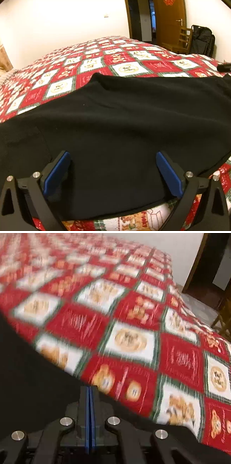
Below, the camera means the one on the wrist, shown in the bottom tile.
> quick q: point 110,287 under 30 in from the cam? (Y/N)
Y
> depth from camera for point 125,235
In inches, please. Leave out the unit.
61.0
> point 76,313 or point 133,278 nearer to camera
point 76,313
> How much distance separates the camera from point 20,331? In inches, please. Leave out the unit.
6.9
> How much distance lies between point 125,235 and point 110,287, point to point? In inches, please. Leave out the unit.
71.0
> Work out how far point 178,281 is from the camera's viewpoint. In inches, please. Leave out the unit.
73.1
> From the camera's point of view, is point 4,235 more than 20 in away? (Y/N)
Y
